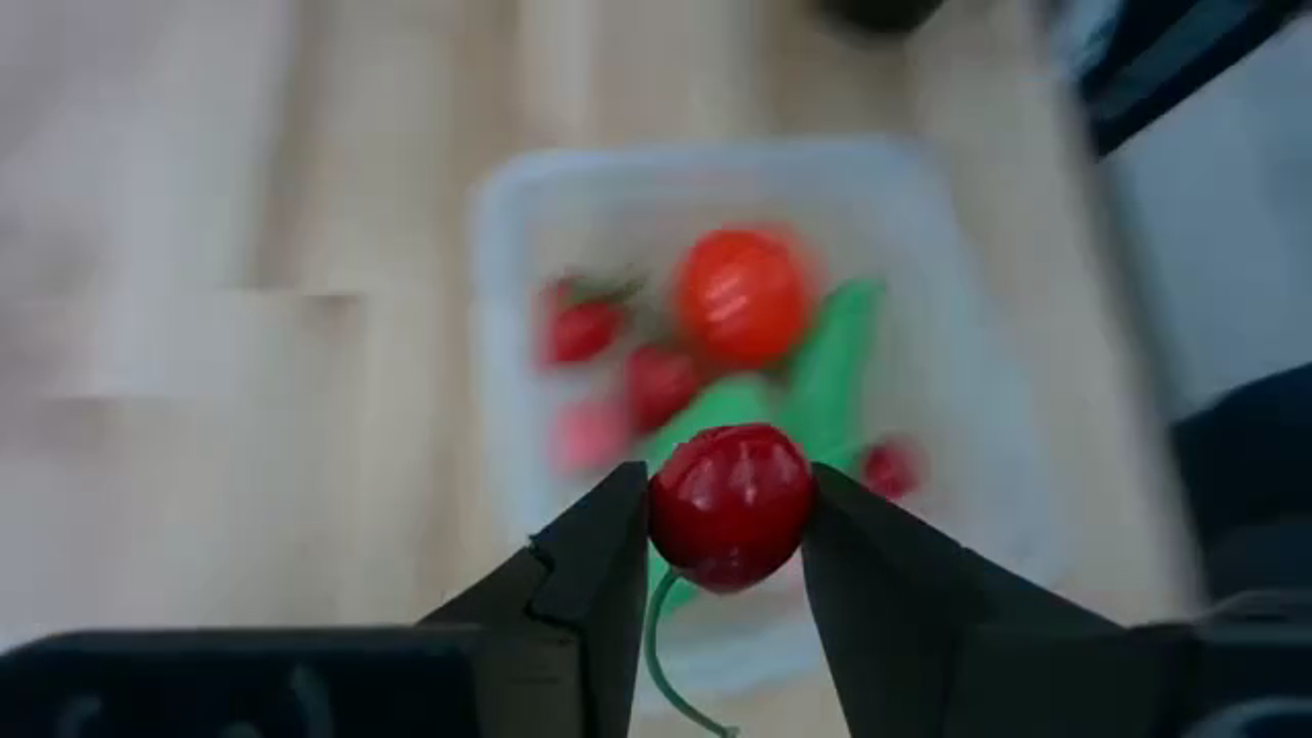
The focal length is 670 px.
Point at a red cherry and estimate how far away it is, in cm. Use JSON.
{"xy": [730, 488], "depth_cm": 10.0}
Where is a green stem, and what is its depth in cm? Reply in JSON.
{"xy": [681, 704], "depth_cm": 25.2}
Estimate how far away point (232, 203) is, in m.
0.292
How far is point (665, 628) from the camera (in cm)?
26.2
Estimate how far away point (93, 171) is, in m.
0.284
